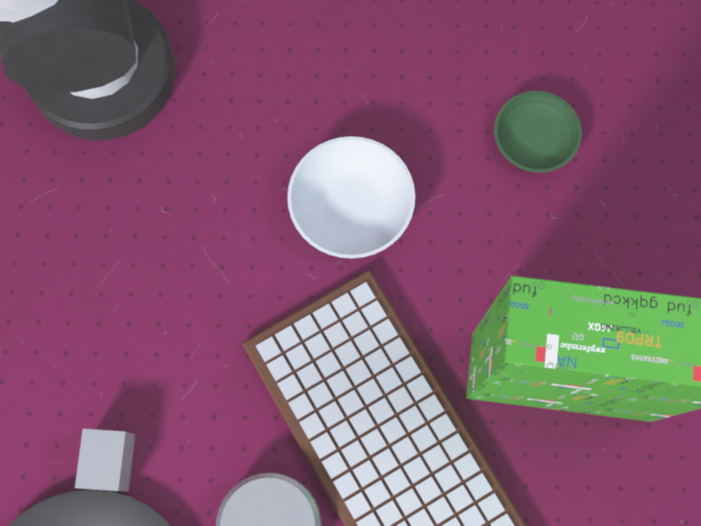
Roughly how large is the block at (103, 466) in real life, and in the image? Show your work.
Physical size: about 4.7 cm
Edge pixels: (101, 489), (108, 430)
Apparent size = sqrt((108 - 101)^2 + (489 - 430)^2) = 59 px
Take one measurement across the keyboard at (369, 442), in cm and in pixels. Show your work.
Physical size: about 12.9 cm
Edge pixels: (316, 475), (446, 396)
Apparent size = sqrt((446 - 316)^2 + (475 - 396)^2) = 152 px
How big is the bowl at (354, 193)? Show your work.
Physical size: about 11.2 cm
Edge pixels: (307, 241), (395, 153)
Apparent size = sqrt((395 - 307)^2 + (241 - 153)^2) = 124 px
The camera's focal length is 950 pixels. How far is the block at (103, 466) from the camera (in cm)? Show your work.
Depth = focal length * physical size / apparent size = 950 * 4.7 / 59 = 75.7 cm
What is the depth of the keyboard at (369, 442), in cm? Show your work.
Depth = focal length * physical size / apparent size = 950 * 12.9 / 152 = 80.6 cm
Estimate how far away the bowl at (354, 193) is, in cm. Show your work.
Depth = focal length * physical size / apparent size = 950 * 11.2 / 124 = 85.8 cm
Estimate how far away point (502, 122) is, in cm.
87.6
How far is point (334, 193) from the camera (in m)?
0.869
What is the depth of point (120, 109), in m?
0.857
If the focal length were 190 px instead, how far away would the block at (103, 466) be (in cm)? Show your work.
Depth = focal length * physical size / apparent size = 190 * 4.7 / 59 = 15.1 cm
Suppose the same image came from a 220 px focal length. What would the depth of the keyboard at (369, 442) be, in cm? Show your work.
Depth = focal length * physical size / apparent size = 220 * 12.9 / 152 = 18.7 cm
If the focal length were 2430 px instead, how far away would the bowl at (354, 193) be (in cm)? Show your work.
Depth = focal length * physical size / apparent size = 2430 * 11.2 / 124 = 219.5 cm
